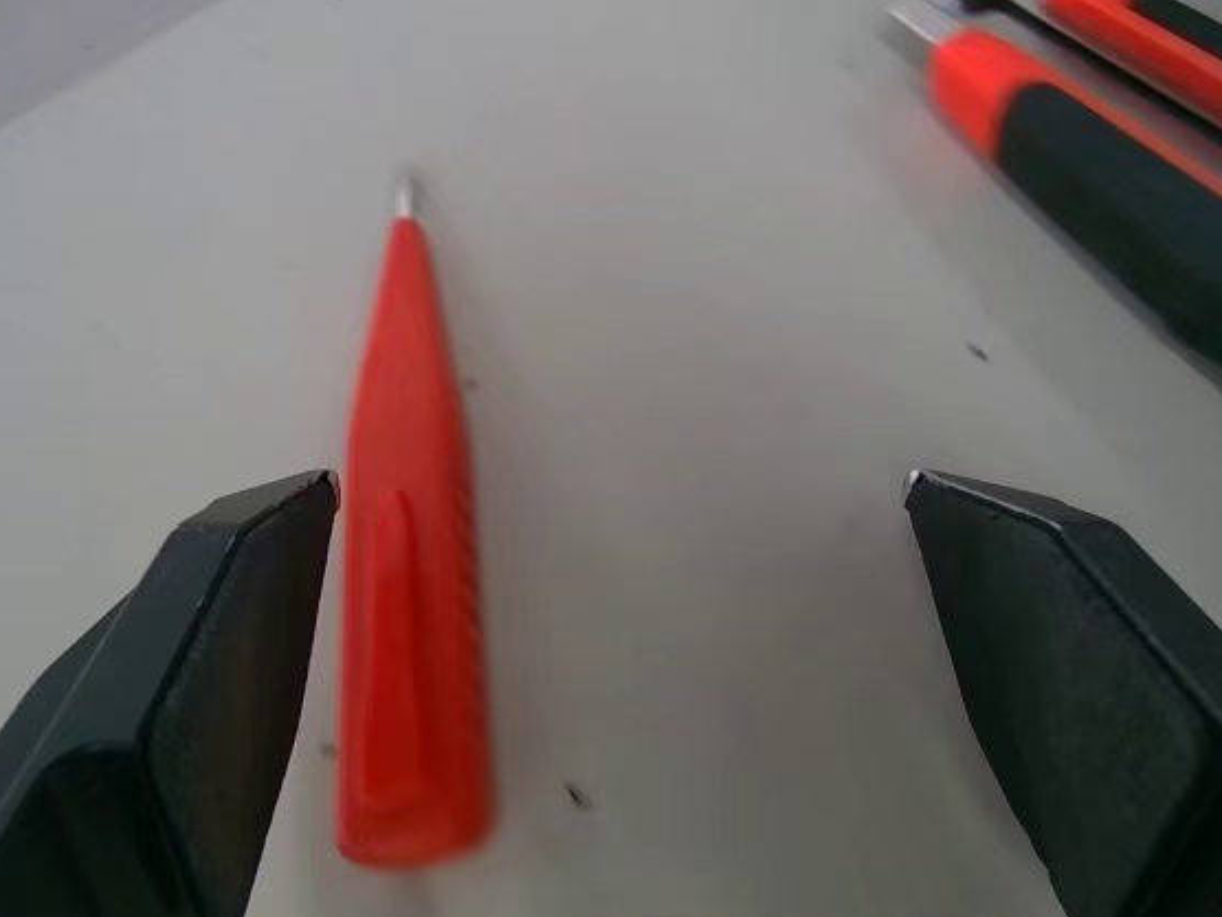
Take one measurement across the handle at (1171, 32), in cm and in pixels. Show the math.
True size ≈ 1.1 cm
Opposite edges: (1144, 76), (1187, 7)
Size in the image = √((1187 - 1144)² + (76 - 7)²) = 81 px
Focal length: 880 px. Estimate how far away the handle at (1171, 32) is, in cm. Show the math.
Distance from the camera = focal length · true size / size in the image = 880 · 1.1 / 81 = 12.0 cm
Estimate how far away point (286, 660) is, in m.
0.082
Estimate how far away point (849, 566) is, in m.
0.105
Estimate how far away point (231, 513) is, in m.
0.080
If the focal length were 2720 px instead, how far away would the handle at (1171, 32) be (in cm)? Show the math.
Distance from the camera = focal length · true size / size in the image = 2720 · 1.1 / 81 = 36.9 cm
